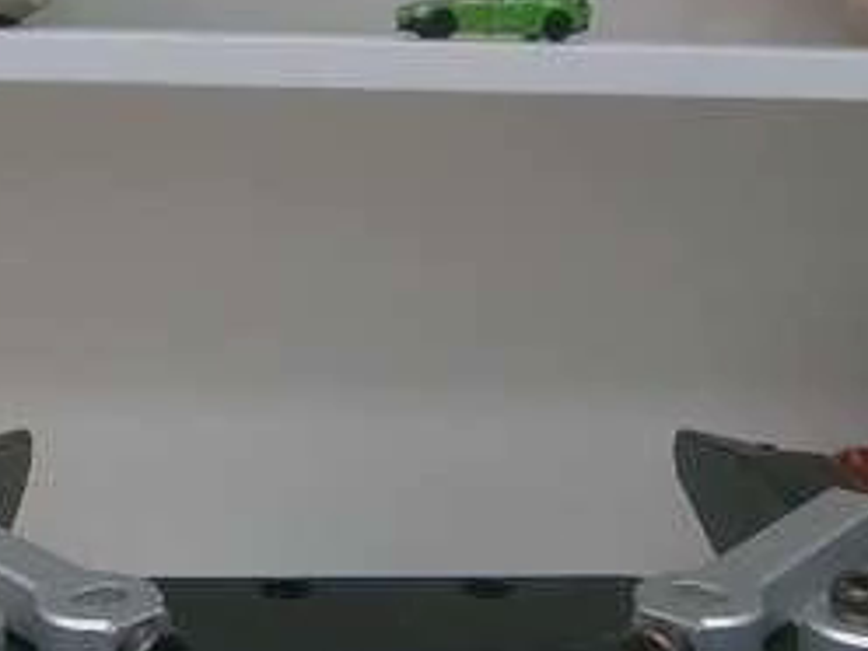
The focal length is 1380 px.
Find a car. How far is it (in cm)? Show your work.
Pixel: (491, 15)
Edge pixels: (397, 8), (593, 14)
Size in the image = sqrt((593 - 397)^2 + (14 - 8)^2) = 196 px
Physical size: about 8.3 cm
Distance from the camera = focal length * physical size / size in the image = 1380 * 8.3 / 196 = 58.4 cm
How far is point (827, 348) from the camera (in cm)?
78.1
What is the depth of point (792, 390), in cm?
78.3
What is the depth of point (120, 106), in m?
0.756
